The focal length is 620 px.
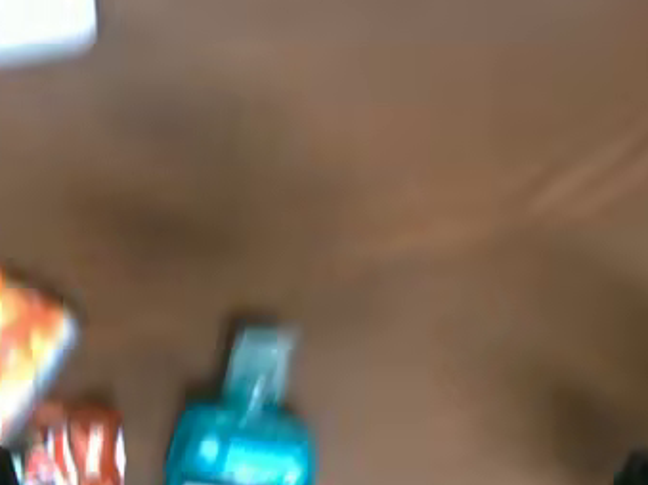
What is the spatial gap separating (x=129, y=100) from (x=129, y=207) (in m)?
0.072

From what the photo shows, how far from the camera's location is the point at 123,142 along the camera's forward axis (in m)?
0.372

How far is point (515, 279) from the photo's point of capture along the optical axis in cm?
40.3

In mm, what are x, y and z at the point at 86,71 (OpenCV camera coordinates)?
(-146, -105, 383)

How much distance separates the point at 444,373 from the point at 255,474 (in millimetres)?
136

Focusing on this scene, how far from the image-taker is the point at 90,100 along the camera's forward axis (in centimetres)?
37.7

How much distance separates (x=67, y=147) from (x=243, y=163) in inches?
4.06

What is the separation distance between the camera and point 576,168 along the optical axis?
44.9 cm

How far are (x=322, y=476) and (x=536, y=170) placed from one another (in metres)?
0.256

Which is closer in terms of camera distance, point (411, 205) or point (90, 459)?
point (90, 459)

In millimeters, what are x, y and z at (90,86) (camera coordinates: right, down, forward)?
(-143, -95, 380)

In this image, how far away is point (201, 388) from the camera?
0.330 meters

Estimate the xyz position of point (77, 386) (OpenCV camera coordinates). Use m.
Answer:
(-0.127, 0.075, 0.314)

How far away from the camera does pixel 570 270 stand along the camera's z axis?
416mm

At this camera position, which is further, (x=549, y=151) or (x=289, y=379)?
(x=549, y=151)

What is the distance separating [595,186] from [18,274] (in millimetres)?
382

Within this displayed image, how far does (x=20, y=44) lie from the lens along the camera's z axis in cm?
37.4

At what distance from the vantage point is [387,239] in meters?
0.390

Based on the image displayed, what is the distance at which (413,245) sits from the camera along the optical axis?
39.3 centimetres

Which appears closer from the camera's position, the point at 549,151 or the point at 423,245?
the point at 423,245

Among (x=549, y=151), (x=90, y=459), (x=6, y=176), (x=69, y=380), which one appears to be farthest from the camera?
(x=549, y=151)

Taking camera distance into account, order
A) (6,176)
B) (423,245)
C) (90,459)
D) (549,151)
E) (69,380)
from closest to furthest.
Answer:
(90,459)
(69,380)
(6,176)
(423,245)
(549,151)

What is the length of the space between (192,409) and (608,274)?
0.291 meters
